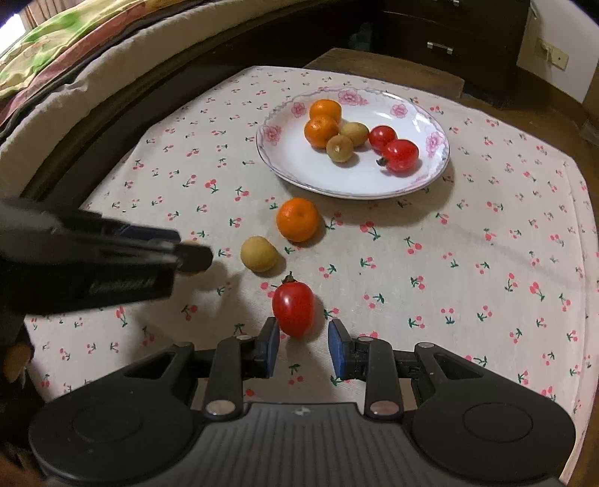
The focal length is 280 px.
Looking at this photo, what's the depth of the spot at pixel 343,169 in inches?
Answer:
9.9
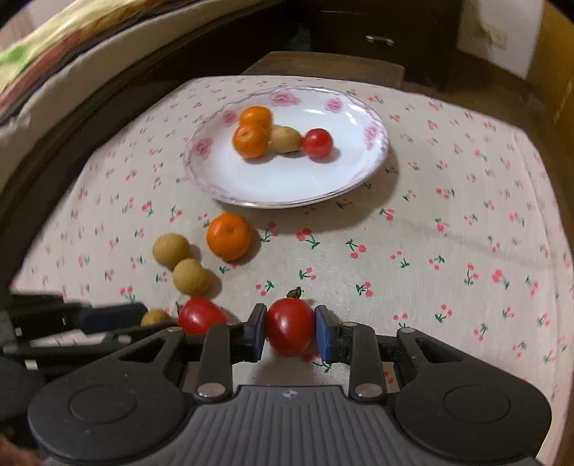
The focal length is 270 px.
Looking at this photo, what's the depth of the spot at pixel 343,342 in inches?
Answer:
3.8
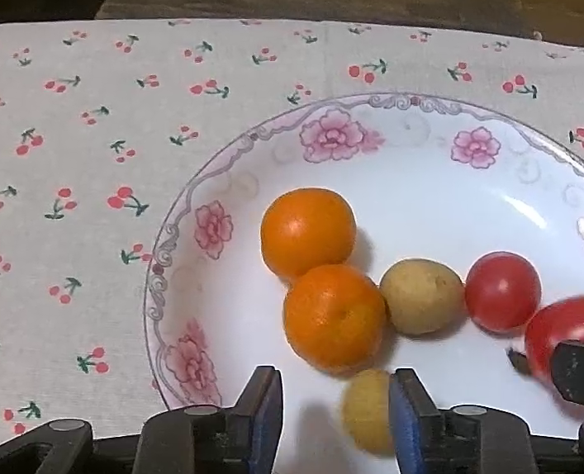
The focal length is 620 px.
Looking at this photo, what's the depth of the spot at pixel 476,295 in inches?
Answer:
8.2
